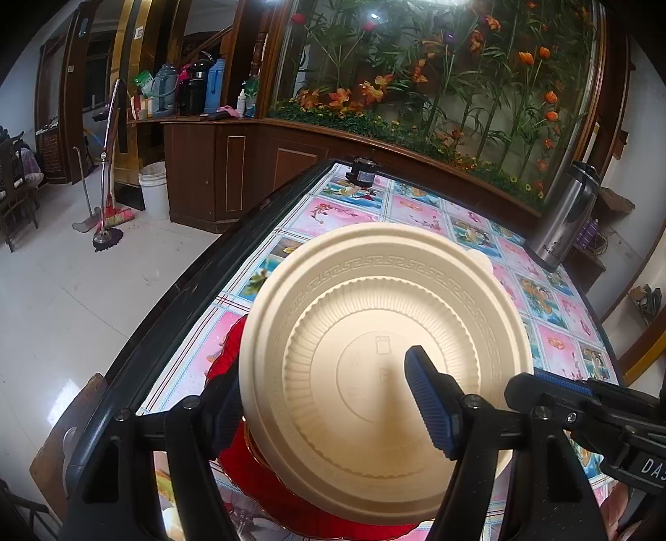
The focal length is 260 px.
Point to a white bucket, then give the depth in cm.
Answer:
(153,187), 140.0 cm

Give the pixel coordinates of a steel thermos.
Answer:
[565, 217]

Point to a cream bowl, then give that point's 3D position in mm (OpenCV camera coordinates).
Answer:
[376, 334], at (26, 38, 148)

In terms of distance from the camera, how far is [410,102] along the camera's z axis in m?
1.082

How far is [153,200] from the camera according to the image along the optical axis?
1459mm

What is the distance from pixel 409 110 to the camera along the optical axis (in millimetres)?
1115

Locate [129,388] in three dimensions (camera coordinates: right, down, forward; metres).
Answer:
(-0.171, 0.096, 0.149)

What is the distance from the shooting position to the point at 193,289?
0.248 m

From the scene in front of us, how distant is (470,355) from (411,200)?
0.513 m

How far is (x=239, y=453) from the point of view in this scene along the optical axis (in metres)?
0.118

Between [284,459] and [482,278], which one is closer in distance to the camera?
[284,459]

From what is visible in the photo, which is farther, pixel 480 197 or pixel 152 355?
pixel 480 197

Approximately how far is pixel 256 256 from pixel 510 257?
54.3 centimetres

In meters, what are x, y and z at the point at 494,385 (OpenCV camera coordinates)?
(0.091, 0.064, 0.114)

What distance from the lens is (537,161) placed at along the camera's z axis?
1.067 m

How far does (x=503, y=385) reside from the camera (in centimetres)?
10.9

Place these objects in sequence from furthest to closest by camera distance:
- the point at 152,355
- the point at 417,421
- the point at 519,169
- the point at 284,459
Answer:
the point at 519,169 > the point at 152,355 > the point at 417,421 > the point at 284,459

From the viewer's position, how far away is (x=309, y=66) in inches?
42.59

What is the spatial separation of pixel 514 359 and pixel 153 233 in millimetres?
1881

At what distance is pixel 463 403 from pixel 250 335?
3.26 inches
